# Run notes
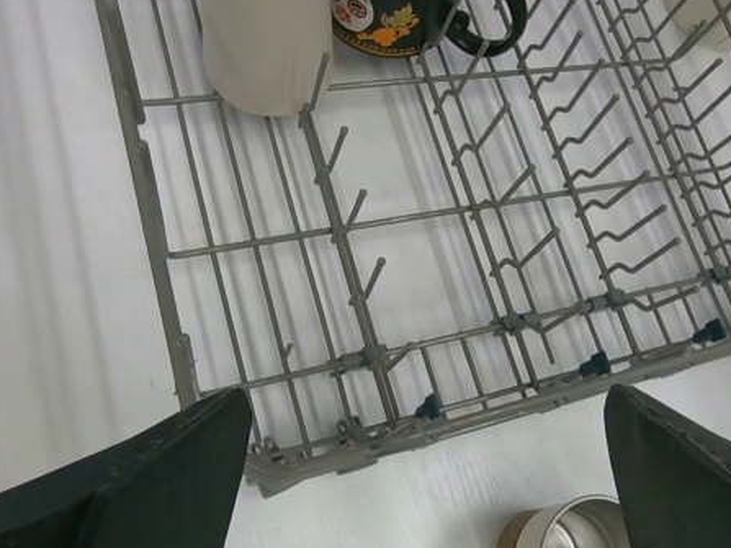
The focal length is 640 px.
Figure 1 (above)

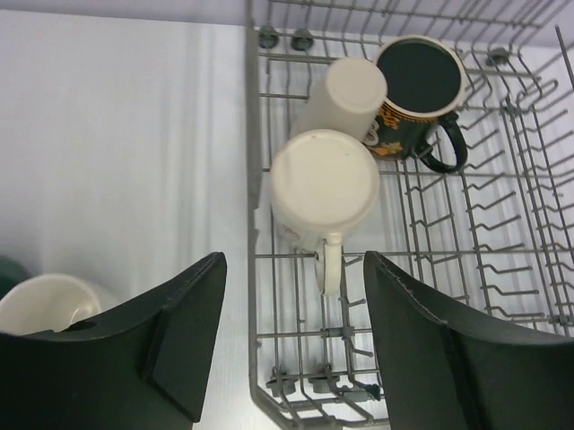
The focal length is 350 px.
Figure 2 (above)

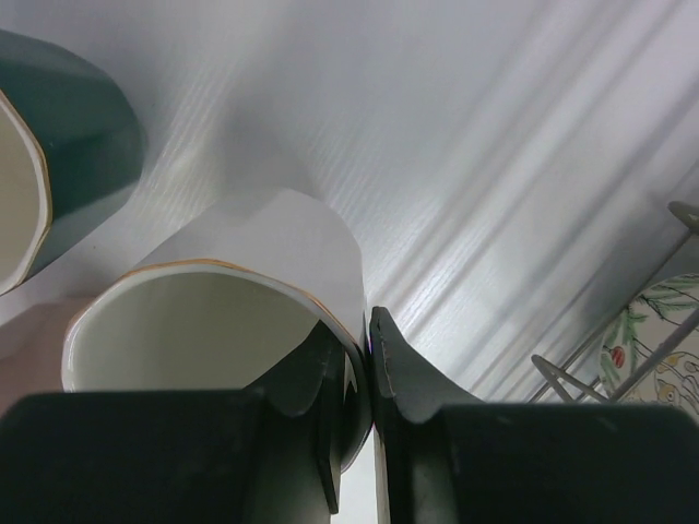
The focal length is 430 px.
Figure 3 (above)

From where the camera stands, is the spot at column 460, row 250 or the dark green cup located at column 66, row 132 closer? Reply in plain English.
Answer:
Between the spot at column 460, row 250 and the dark green cup located at column 66, row 132, the one more in the foreground is the dark green cup located at column 66, row 132.
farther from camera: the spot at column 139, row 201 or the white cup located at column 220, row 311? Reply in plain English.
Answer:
Of the spot at column 139, row 201 and the white cup located at column 220, row 311, the more remote from the camera is the spot at column 139, row 201.
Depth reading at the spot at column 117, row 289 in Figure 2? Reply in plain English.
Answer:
The camera is separated from the spot at column 117, row 289 in Figure 2 by 39.6 cm.
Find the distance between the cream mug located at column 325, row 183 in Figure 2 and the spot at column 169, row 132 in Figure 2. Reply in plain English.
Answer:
The real-world distance between the cream mug located at column 325, row 183 in Figure 2 and the spot at column 169, row 132 in Figure 2 is approximately 24.8 cm.
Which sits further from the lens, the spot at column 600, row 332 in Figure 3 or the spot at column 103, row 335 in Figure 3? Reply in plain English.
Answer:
Of the spot at column 103, row 335 in Figure 3 and the spot at column 600, row 332 in Figure 3, the camera is farther from the spot at column 600, row 332 in Figure 3.
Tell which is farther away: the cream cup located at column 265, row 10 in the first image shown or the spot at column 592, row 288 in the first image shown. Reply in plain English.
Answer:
Of the cream cup located at column 265, row 10 in the first image shown and the spot at column 592, row 288 in the first image shown, the one sitting further away is the spot at column 592, row 288 in the first image shown.
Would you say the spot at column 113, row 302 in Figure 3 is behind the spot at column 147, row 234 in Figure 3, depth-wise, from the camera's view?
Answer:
No
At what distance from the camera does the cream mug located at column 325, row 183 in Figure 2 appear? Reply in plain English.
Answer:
From where the picture was taken, the cream mug located at column 325, row 183 in Figure 2 is about 32.1 cm away.
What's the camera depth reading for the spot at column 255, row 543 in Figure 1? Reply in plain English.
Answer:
The camera sees the spot at column 255, row 543 in Figure 1 at a depth of 37.2 cm.
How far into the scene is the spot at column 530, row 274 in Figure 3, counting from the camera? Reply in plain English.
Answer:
Seen from the camera, the spot at column 530, row 274 in Figure 3 lies at a depth of 26.2 cm.
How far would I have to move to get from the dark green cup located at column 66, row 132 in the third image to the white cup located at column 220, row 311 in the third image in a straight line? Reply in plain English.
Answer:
The dark green cup located at column 66, row 132 in the third image and the white cup located at column 220, row 311 in the third image are 8.1 cm apart.
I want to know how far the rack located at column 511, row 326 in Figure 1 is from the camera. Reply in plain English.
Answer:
The distance between the lens and the rack located at column 511, row 326 in Figure 1 is 42.7 cm.
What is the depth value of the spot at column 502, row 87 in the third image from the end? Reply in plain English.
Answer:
The spot at column 502, row 87 in the third image from the end appears at a camera distance of 52.0 cm.
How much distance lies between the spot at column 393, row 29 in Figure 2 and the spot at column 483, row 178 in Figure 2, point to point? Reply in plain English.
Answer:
Measured in 3D, the distance from the spot at column 393, row 29 in Figure 2 to the spot at column 483, row 178 in Figure 2 is 26.0 cm.
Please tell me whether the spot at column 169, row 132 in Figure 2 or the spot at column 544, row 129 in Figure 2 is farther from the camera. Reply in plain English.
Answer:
From the camera's viewpoint, the farther of the spot at column 169, row 132 in Figure 2 and the spot at column 544, row 129 in Figure 2 is the spot at column 544, row 129 in Figure 2.
